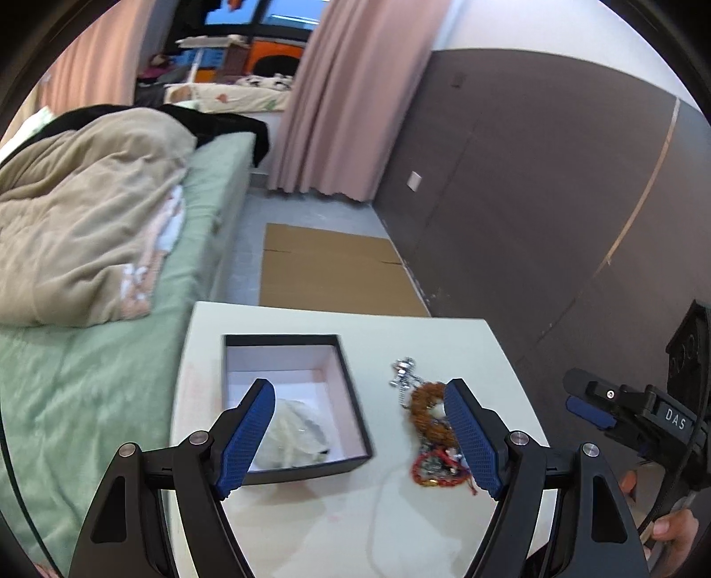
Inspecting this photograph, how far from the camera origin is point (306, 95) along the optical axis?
3.569 feet

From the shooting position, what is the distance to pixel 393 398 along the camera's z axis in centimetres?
28.7

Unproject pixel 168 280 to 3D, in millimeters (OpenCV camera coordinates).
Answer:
(-255, -38, 304)

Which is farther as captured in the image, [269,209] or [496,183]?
[269,209]

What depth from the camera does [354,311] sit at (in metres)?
1.021

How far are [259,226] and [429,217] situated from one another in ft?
2.660

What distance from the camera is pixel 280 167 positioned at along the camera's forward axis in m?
1.361

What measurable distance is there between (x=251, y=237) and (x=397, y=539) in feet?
4.042

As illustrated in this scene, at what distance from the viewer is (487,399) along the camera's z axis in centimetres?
31.8

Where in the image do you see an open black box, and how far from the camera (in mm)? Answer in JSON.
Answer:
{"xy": [353, 414], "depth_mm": 205}

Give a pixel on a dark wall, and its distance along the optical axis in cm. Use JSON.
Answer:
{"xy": [533, 200], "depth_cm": 65.3}

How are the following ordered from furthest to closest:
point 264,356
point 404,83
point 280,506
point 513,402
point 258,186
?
point 258,186, point 404,83, point 513,402, point 264,356, point 280,506

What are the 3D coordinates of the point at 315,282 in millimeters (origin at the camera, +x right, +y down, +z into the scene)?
(-168, -104, 1065)

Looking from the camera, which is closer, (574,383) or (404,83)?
(574,383)

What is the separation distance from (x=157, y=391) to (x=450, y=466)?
0.298m

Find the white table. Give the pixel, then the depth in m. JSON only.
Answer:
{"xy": [462, 351], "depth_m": 0.368}

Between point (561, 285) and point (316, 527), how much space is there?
746 millimetres

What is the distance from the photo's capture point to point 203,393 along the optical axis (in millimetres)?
219

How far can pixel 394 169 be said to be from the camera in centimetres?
149.7

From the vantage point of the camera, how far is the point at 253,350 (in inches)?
9.00
